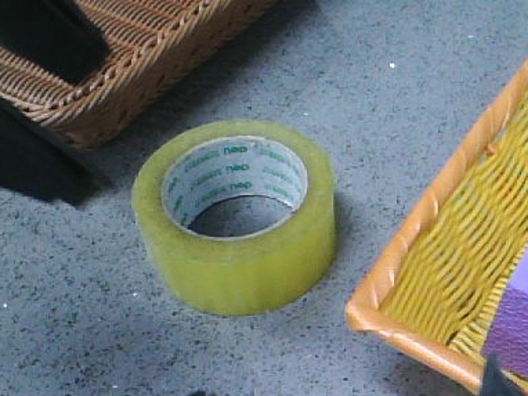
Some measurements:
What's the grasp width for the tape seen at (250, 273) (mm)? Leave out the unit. 104
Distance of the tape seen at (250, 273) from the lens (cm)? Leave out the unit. 35.2
